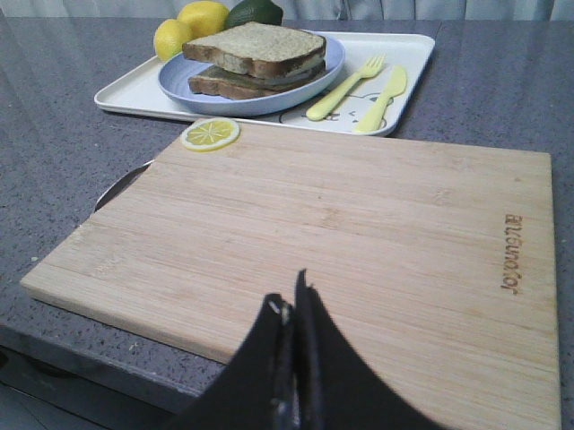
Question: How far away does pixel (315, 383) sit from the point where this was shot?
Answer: approx. 73 mm

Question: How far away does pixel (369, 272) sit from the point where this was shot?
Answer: approx. 277 mm

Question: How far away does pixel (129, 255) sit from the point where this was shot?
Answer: approx. 315 mm

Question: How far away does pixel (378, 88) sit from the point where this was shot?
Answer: approx. 509 mm

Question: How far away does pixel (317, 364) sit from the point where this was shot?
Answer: approx. 79 mm

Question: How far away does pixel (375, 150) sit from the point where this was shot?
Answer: approx. 384 mm

